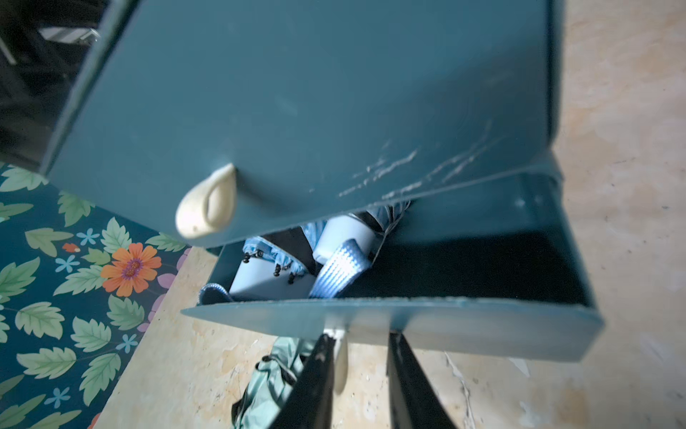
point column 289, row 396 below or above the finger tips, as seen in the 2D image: below
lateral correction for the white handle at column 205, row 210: left
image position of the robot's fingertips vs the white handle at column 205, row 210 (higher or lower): lower
